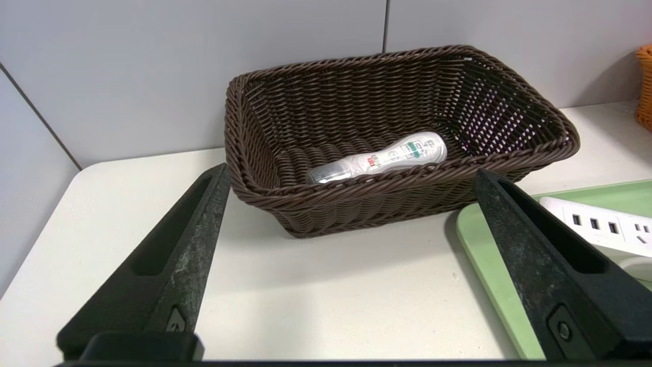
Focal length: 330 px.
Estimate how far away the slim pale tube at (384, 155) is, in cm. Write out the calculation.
True span ≈ 14.9 cm
Opposite edges: (309, 170), (446, 144)
Apparent span = √((446 - 309)² + (170 - 144)²) = 139 px
Distance = focal length · true span / apparent span = 330 · 14.9 / 139 = 35.4 cm
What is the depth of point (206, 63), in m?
0.361
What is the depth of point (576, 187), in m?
0.365
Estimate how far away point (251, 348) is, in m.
0.261
